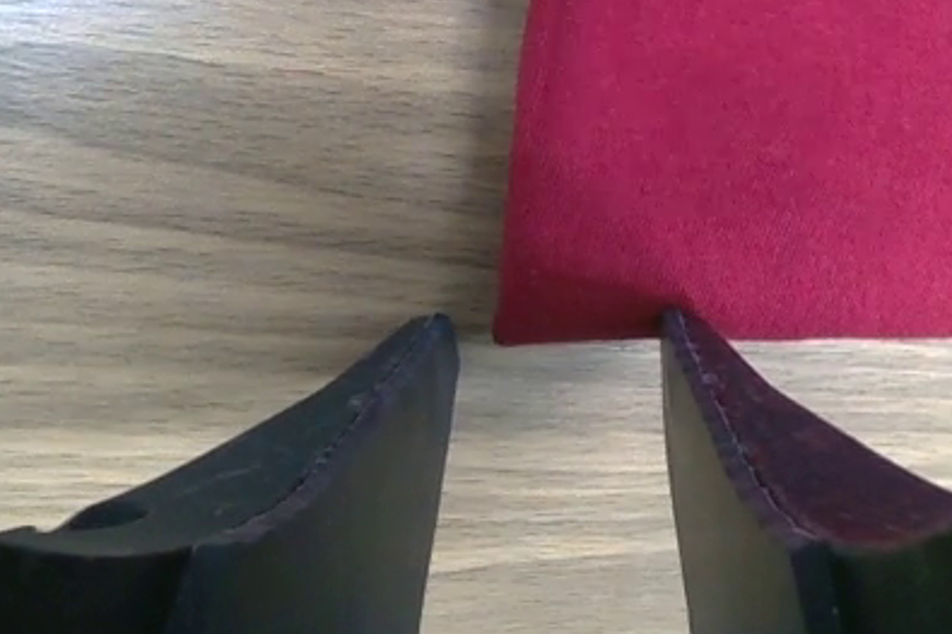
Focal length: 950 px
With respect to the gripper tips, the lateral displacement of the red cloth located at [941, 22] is 2.3 inches to the right.
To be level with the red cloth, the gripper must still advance 1.1 inches.
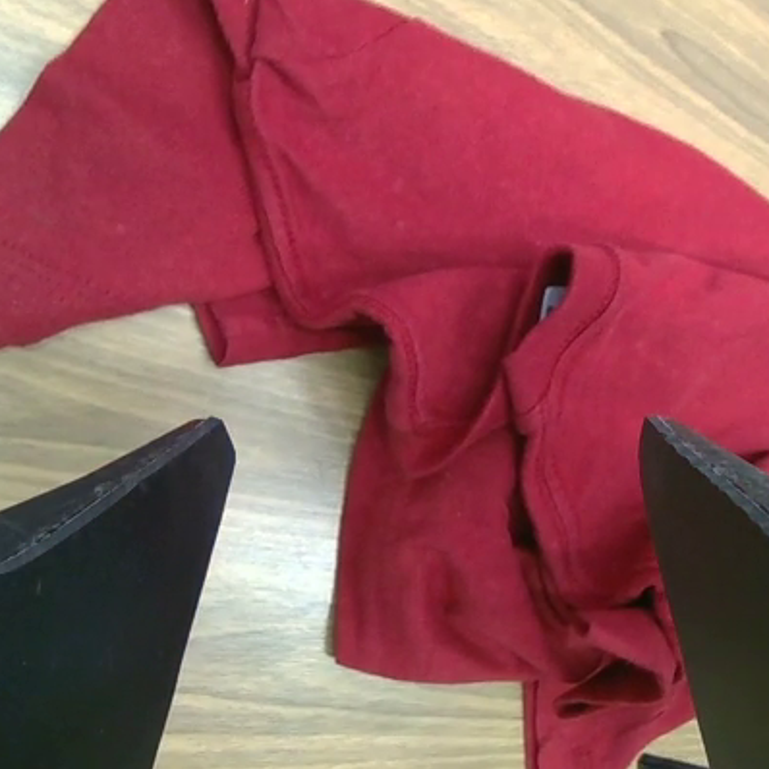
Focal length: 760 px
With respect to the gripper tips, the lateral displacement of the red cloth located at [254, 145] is 2.3 inches to the left.
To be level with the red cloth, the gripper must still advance 4.5 inches.
